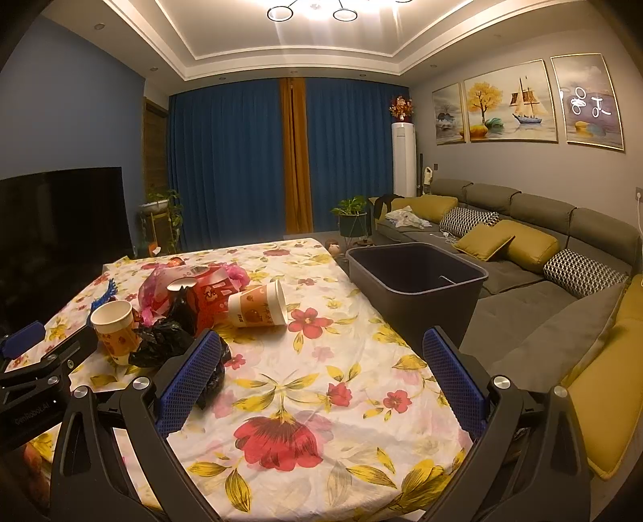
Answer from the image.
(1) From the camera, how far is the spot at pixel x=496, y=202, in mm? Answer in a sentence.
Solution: The z-distance from the camera to the spot at pixel x=496, y=202 is 1809 millimeters.
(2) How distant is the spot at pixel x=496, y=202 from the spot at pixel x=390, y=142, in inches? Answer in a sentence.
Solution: The segment joining the spot at pixel x=390, y=142 and the spot at pixel x=496, y=202 has a length of 78.7 inches.
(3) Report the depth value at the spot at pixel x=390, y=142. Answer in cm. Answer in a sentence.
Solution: The estimated depth of the spot at pixel x=390, y=142 from the camera is 327.2 centimeters.
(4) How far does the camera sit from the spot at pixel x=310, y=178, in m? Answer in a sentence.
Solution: The camera sees the spot at pixel x=310, y=178 at a depth of 3.273 meters.
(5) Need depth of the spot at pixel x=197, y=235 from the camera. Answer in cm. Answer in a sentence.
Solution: The spot at pixel x=197, y=235 sits 320.2 centimeters from the camera.
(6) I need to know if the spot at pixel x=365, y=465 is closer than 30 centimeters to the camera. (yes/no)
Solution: yes
